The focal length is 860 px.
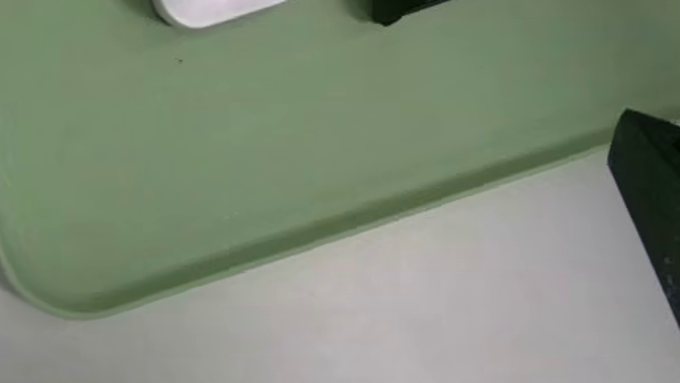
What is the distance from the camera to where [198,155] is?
34.1 centimetres

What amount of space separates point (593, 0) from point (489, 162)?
94 millimetres

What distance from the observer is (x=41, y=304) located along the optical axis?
0.31 meters

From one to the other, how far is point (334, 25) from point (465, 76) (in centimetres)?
6.7

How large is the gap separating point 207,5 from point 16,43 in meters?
0.07

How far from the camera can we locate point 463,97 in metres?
0.39

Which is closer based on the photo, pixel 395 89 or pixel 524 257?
pixel 395 89

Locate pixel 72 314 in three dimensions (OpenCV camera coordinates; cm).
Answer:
(-10.1, 4.6, 31.3)

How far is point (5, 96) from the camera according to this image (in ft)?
1.01

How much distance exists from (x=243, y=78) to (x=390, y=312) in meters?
0.12

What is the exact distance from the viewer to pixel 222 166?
0.34m

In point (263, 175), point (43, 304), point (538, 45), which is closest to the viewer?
point (43, 304)

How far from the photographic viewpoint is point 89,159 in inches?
12.68

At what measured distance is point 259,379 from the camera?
0.36 meters

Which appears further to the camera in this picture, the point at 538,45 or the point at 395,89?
the point at 538,45

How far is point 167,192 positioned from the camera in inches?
13.24

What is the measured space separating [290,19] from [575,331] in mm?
204

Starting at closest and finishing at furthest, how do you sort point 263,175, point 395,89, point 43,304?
point 43,304 → point 263,175 → point 395,89

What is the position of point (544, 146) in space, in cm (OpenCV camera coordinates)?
(9.2, -2.1, 41.0)

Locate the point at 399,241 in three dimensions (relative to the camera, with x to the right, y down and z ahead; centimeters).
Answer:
(2.5, 2.2, 38.4)

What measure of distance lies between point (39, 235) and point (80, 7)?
8.9 cm

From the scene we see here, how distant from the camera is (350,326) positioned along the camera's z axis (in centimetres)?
37.6

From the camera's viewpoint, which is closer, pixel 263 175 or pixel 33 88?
pixel 33 88
